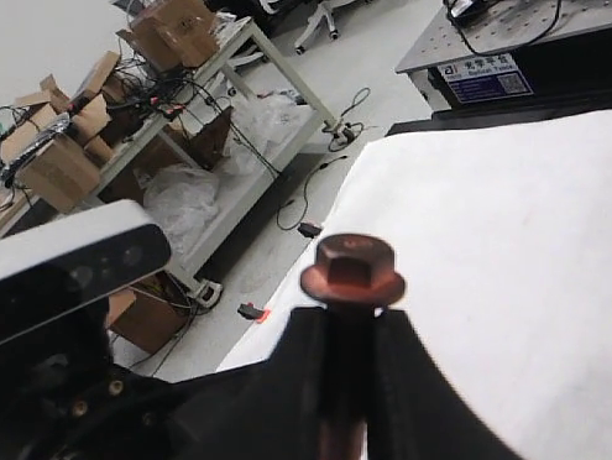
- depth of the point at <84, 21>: 373.3 centimetres
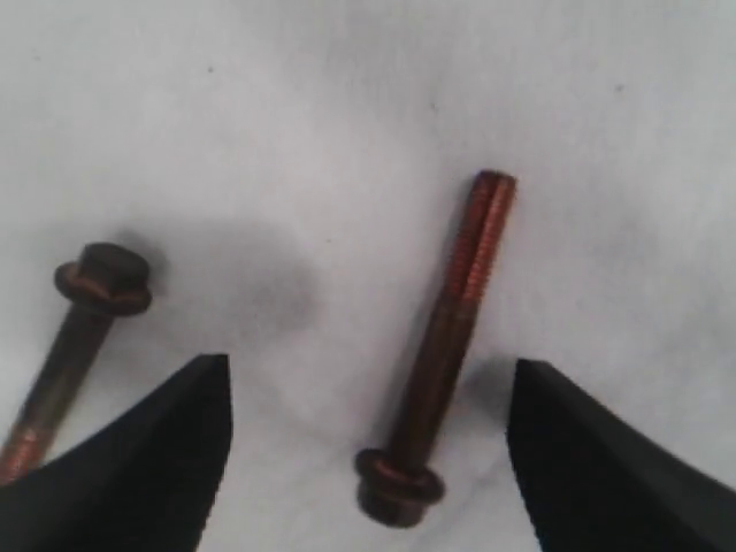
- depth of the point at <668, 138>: 12.3 centimetres
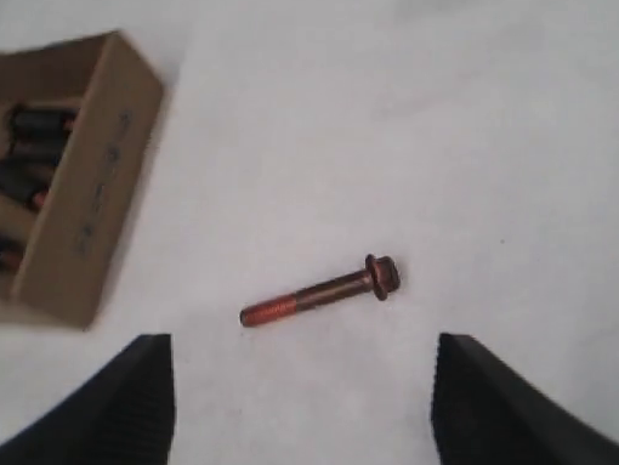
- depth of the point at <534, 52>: 30.8 centimetres
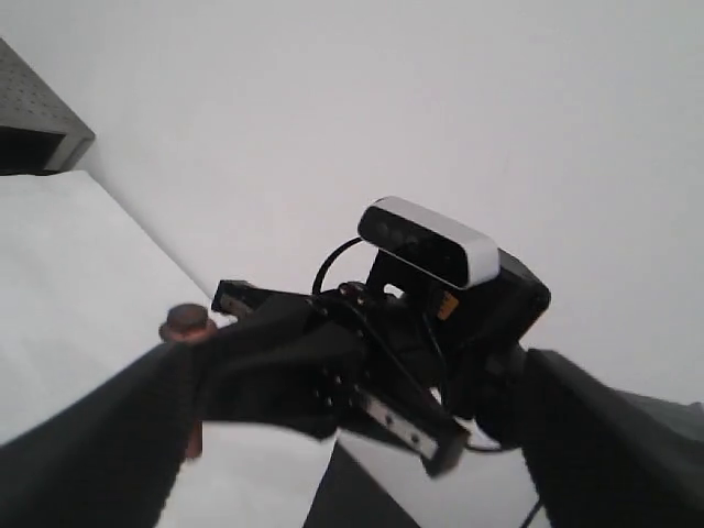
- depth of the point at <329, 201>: 77.1 centimetres
